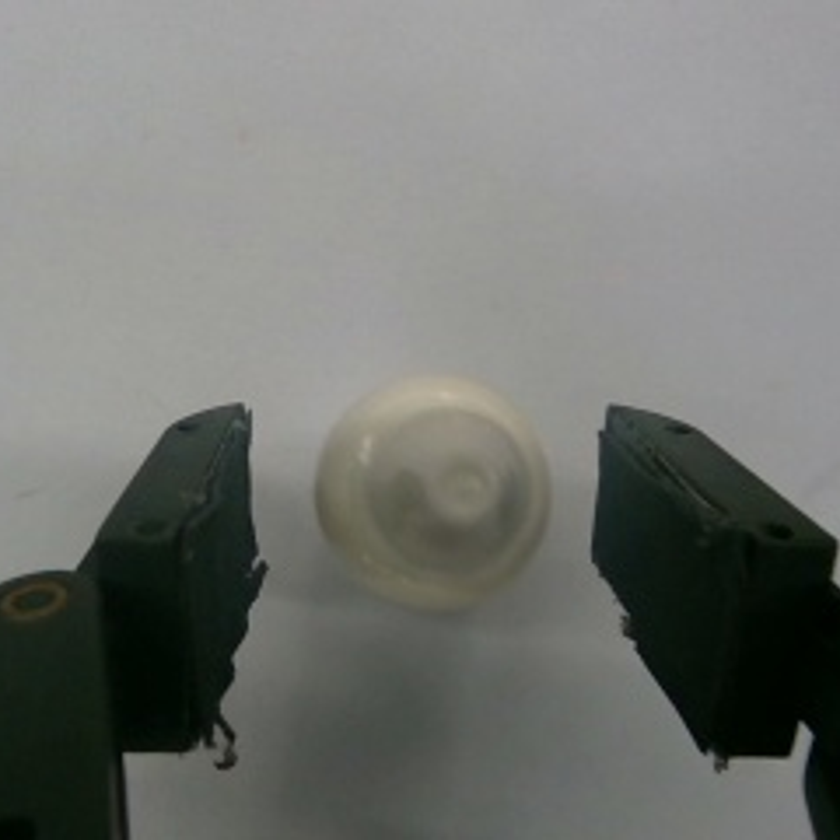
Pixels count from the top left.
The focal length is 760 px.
Is the small round white cap at (x=435, y=481) more than 0.03 m wide, edge to edge? Return a boolean. true
What's the camera depth reading for the small round white cap at (x=435, y=481) in m? I'd estimate 0.148 m.
